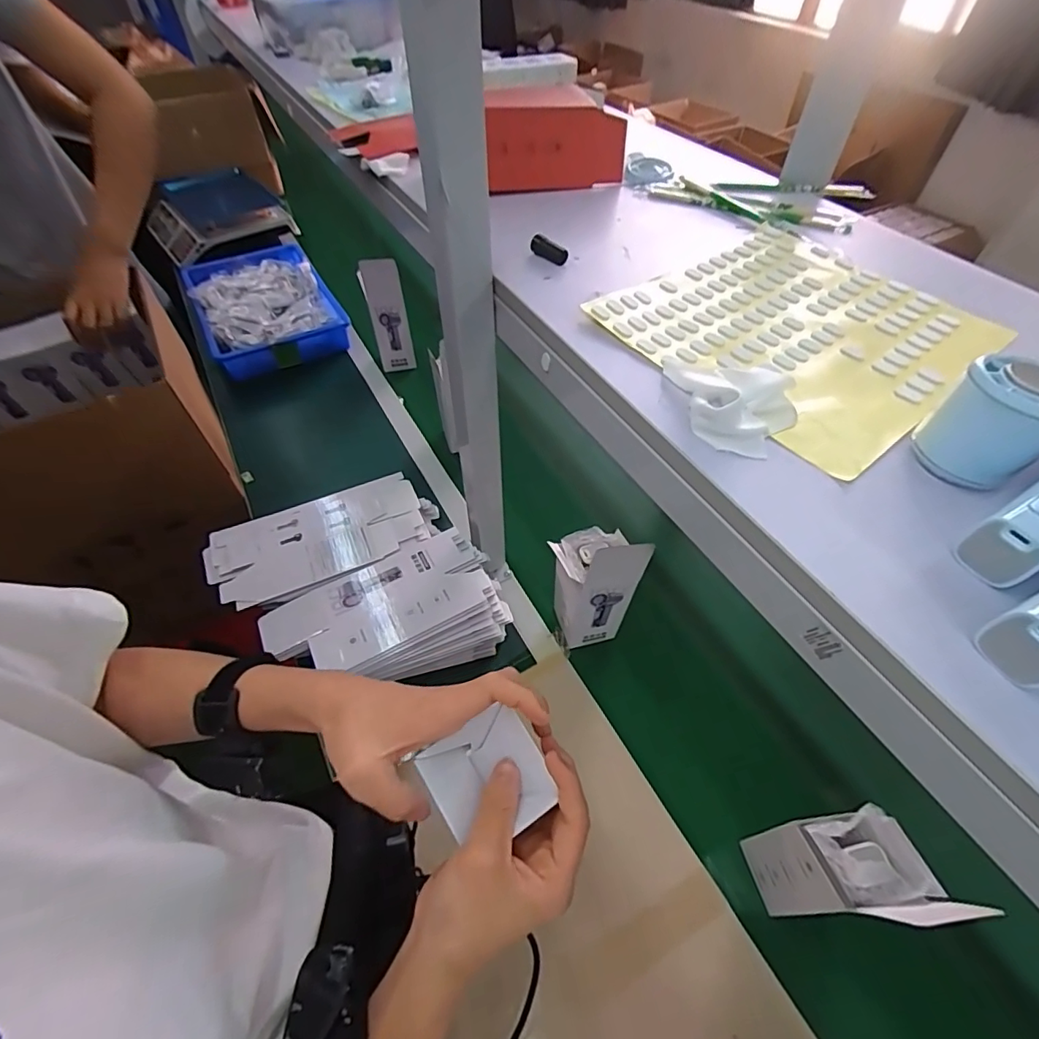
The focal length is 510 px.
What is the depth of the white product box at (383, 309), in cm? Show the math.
Edges: (374, 259), (400, 371)
Actual span: about 24.4 cm
Span in the image = sqrt((400 - 374)^2 + (371 - 259)^2) = 115 px
Depth = focal length * actual span / span in the image = 510 * 24.4 / 115 = 108.2 cm
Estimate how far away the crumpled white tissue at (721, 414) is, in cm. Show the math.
Edges: (663, 369), (793, 383)
Actual span: about 8.8 cm
Span in the image = sqrt((793 - 663)^2 + (383 - 369)^2) = 131 px
Depth = focal length * actual span / span in the image = 510 * 8.8 / 131 = 34.3 cm
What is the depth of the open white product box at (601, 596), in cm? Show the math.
Edges: (594, 526), (594, 644)
Actual span: about 15.7 cm
Span in the image = 644 - 526 = 118 px
Depth = focal length * actual span / span in the image = 510 * 15.7 / 118 = 67.9 cm
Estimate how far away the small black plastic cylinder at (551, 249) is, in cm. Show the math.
Edges: (530, 240), (566, 261)
Actual span: about 3.9 cm
Span in the image = sqrt((566 - 530)^2 + (261 - 240)^2) = 42 px
Depth = focal length * actual span / span in the image = 510 * 3.9 / 42 = 47.4 cm
